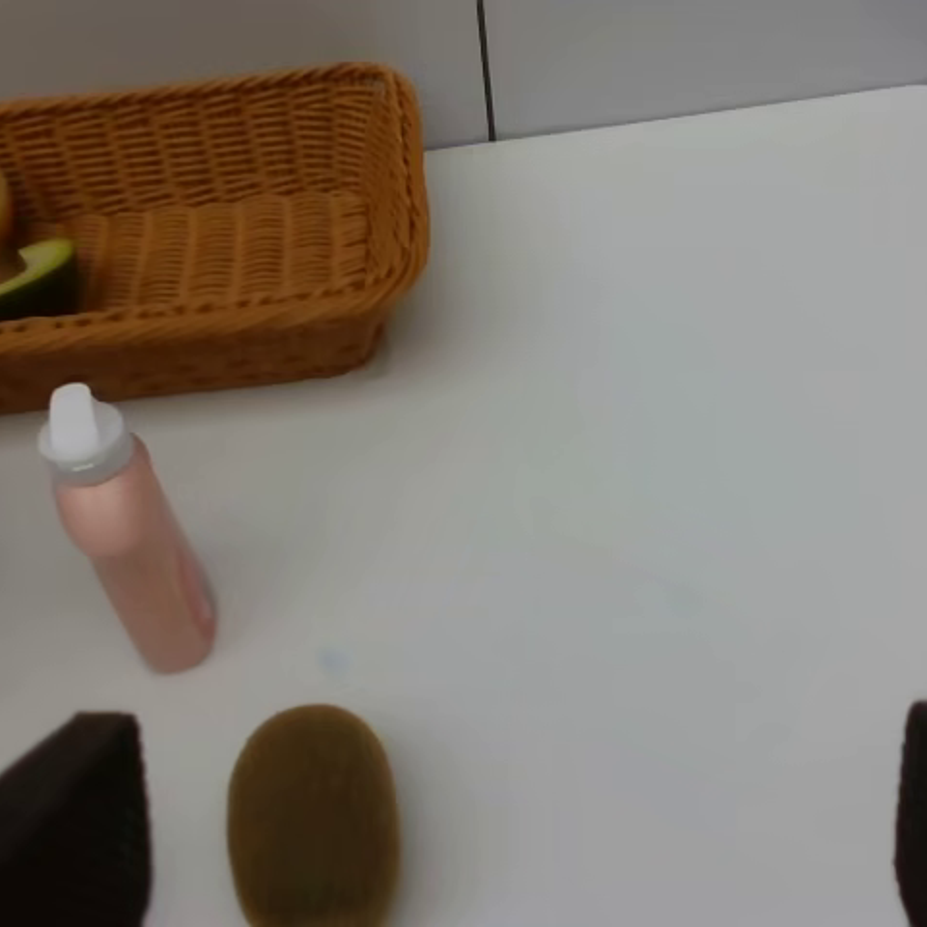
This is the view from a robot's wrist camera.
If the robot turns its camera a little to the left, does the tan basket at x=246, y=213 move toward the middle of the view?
Yes.
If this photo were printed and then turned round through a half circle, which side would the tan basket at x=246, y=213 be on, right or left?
Right.
